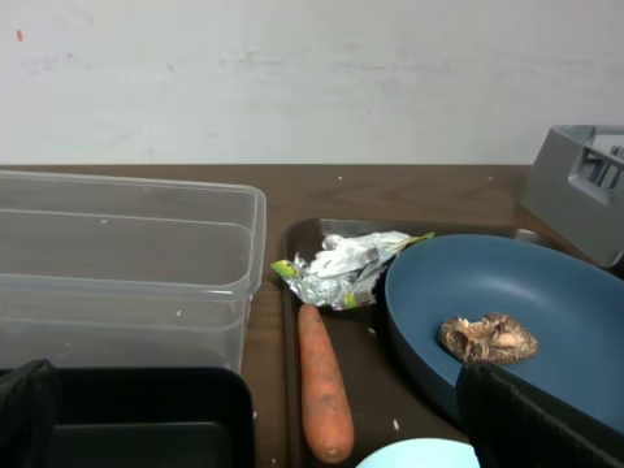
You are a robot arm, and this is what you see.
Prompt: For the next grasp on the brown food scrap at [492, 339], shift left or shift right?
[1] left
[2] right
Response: [2] right

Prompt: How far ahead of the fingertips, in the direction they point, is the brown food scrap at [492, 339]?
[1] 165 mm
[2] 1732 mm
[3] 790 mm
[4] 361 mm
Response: [1] 165 mm

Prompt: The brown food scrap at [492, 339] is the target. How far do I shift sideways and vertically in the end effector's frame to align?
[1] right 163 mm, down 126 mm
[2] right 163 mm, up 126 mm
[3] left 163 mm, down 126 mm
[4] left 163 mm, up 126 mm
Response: [1] right 163 mm, down 126 mm

